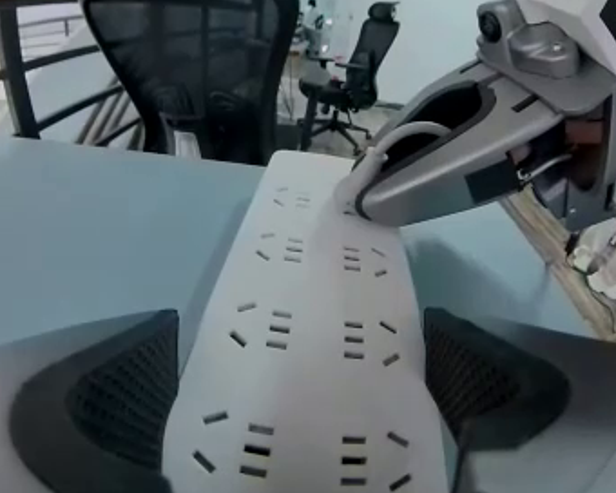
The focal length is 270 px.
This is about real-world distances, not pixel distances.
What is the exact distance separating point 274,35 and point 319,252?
492mm

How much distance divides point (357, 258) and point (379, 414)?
60 millimetres

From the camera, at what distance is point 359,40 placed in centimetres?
170.4

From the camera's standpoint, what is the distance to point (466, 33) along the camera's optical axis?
7.869ft

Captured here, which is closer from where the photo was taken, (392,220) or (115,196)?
(392,220)

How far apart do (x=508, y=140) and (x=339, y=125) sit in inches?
84.98

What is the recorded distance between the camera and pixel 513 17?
0.08 meters

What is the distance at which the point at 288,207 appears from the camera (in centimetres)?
12.9

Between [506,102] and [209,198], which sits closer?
[506,102]

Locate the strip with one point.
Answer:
(305, 318)

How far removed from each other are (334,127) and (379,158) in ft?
6.93

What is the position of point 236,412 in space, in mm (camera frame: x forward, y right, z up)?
(79, -21, -50)

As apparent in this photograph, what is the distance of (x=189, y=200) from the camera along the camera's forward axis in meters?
0.20

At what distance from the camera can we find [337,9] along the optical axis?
10.273ft

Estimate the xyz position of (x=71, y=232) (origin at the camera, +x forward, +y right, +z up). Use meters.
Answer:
(0.157, -0.163, 0.001)

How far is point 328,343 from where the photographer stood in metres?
0.10

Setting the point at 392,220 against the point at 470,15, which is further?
the point at 470,15

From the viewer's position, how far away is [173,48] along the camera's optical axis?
44.1 cm
